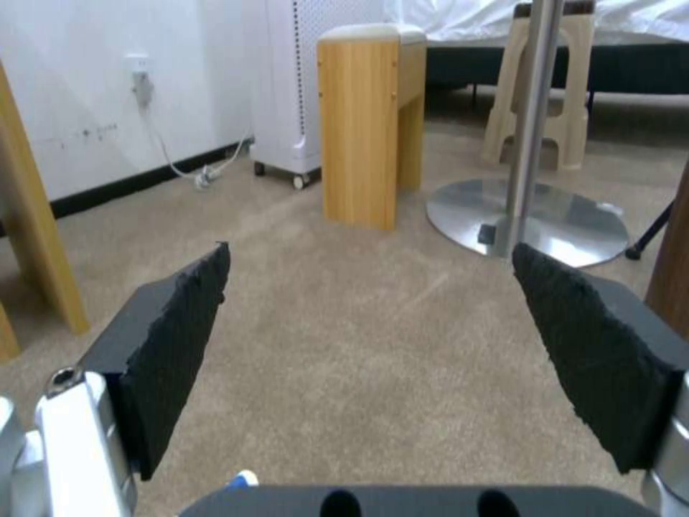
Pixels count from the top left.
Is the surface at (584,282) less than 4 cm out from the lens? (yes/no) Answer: No.
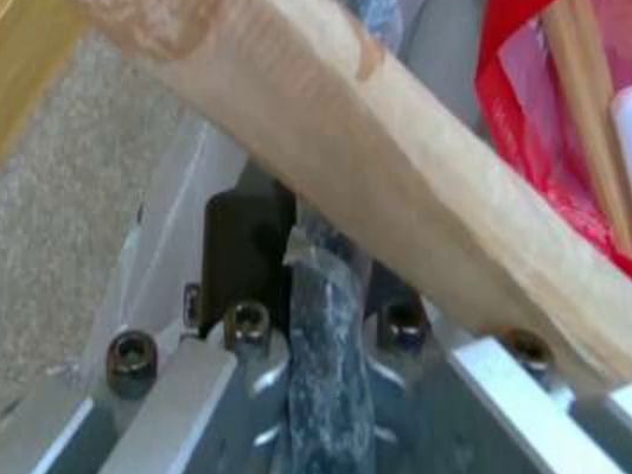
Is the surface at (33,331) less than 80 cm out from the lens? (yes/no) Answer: Yes.
